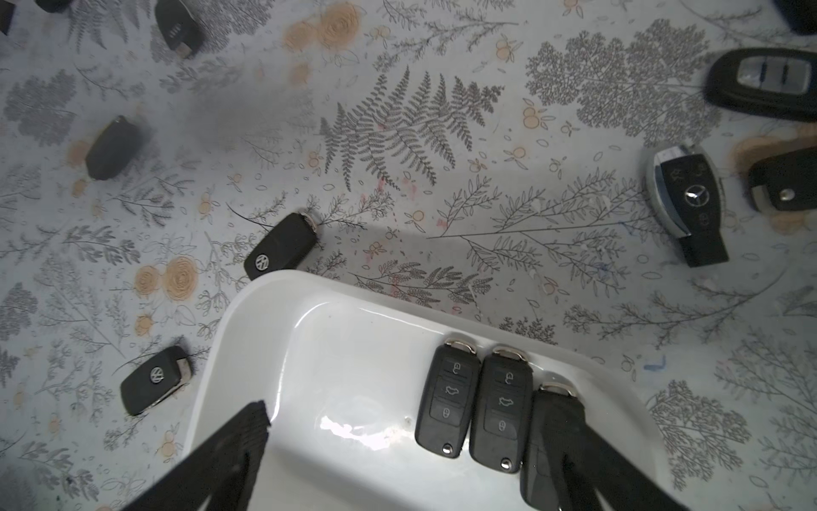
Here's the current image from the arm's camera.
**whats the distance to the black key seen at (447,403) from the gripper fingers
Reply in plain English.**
The Euclidean distance from the gripper fingertips to the black key seen at (447,403) is 4 in.

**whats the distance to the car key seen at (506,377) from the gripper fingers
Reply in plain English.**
The Euclidean distance from the gripper fingertips to the car key seen at (506,377) is 5 in.

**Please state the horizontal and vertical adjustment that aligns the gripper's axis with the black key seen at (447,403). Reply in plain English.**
Aligning the claw with the black key seen at (447,403) in the end effector's frame takes 1 in to the right and 3 in down.

